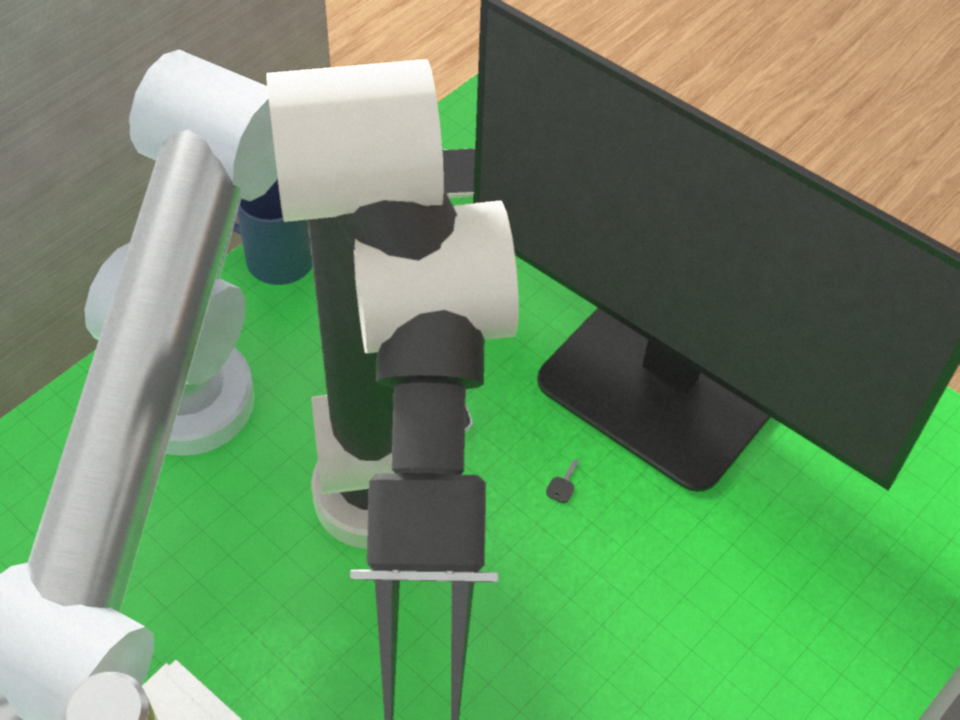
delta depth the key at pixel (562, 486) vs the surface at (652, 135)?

about 0.18 meters

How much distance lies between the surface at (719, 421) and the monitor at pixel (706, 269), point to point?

about 0.21 meters

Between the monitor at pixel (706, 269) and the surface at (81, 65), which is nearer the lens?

the monitor at pixel (706, 269)

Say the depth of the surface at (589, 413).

about 1.38 meters

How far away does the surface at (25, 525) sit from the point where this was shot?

about 1.30 meters

